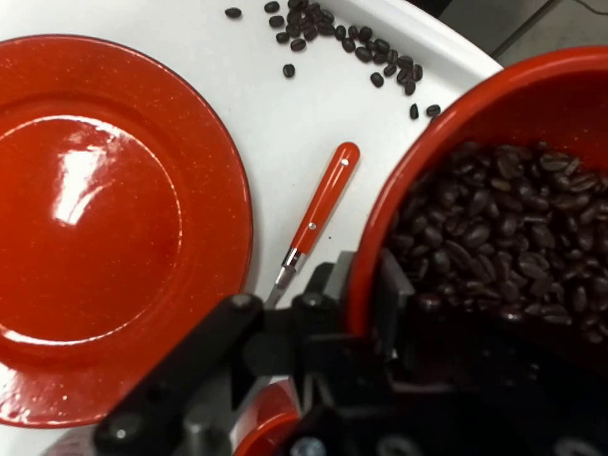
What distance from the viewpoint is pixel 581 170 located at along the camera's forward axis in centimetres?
18.3

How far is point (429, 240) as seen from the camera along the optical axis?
165 millimetres

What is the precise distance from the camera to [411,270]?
166mm

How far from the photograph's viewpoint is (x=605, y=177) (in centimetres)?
18.2

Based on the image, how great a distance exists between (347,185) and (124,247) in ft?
0.538

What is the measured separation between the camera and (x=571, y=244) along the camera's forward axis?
0.175 meters

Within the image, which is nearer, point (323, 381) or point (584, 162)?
point (323, 381)

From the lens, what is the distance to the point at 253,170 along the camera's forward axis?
1.087ft

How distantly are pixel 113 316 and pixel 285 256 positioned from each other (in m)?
0.126

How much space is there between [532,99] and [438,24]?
0.707ft

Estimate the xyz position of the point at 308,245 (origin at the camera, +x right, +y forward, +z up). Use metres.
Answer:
(0.003, 0.324, -0.012)

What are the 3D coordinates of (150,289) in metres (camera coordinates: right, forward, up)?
(-0.107, 0.317, -0.043)

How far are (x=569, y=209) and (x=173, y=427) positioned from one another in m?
0.158

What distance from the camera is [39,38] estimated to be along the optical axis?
29.4cm

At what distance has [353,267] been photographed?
14.3cm

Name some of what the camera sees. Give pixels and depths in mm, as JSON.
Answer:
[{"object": "red-handled utensil", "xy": [324, 202], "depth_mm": 325}, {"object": "red plate", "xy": [75, 253], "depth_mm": 313}, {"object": "red bowl", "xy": [576, 107], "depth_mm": 161}]

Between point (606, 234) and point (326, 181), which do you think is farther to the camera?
point (326, 181)

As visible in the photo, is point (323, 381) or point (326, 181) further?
point (326, 181)
